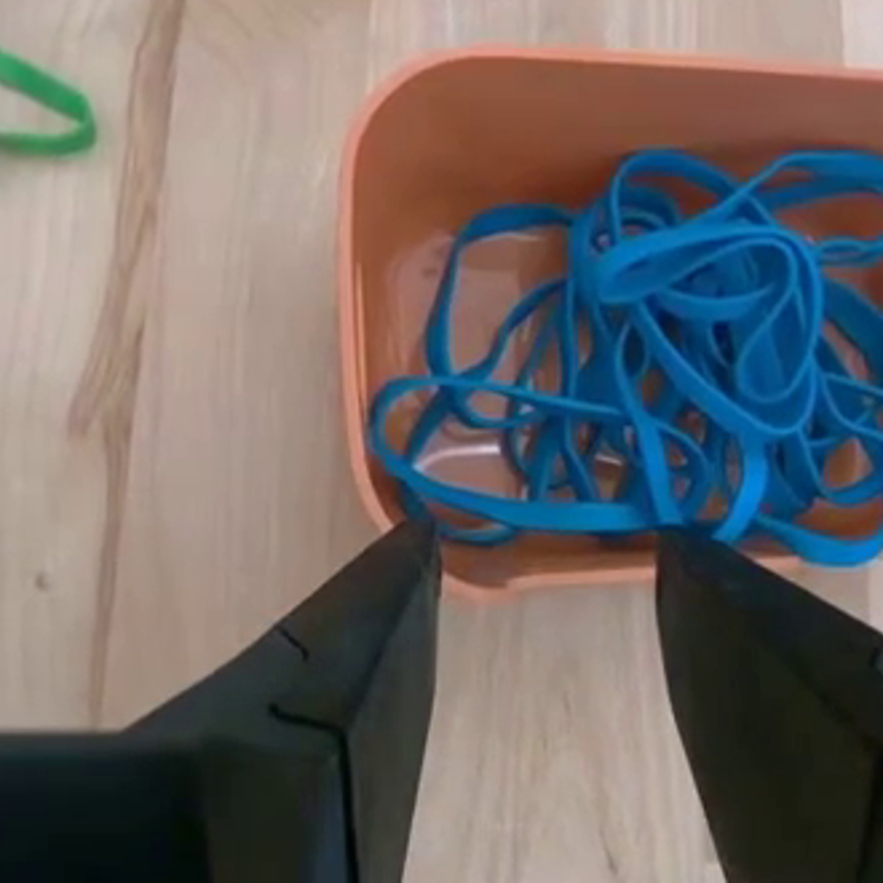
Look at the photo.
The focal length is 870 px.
Q1. How far off is the orange basket at pixel x=499, y=124 from whoever took this picture? (in m) No need to be exact.
A1. 0.18 m.

Q2. Determine the lateral and vertical displacement of the end effector required to align it with the orange basket at pixel x=499, y=124 in the gripper's own frame. (in m) No need to be exact.
A2. Left: 0.01 m, up: 0.05 m.

